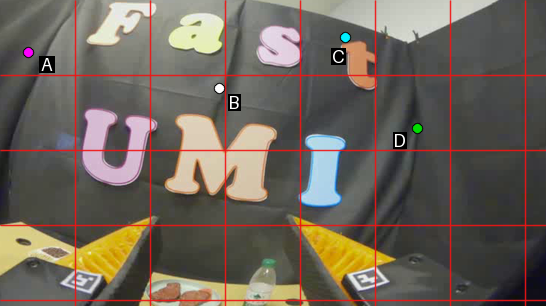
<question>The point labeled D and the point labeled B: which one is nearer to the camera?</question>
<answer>point labeled B</answer>
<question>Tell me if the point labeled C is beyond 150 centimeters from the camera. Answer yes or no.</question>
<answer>No.</answer>
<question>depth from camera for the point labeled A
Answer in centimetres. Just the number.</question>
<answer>57</answer>
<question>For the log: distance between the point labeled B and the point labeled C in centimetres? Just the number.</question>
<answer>69</answer>
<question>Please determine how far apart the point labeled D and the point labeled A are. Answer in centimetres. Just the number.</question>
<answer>183</answer>
